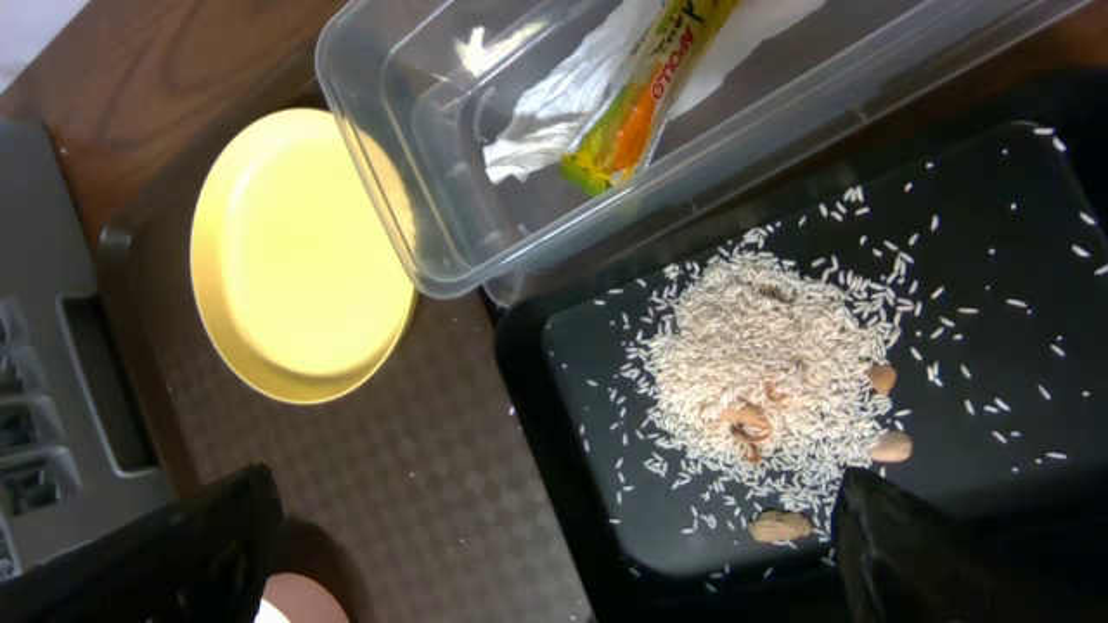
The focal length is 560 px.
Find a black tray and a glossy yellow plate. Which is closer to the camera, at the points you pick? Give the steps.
Black tray: pixel (1001, 166), depth ≈ 23.4 cm
Glossy yellow plate: pixel (302, 286), depth ≈ 37.3 cm
Comparison: 23.4 < 37.3
Closer: black tray
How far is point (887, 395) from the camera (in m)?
0.25
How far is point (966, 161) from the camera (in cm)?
23.9
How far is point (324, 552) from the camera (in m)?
0.38
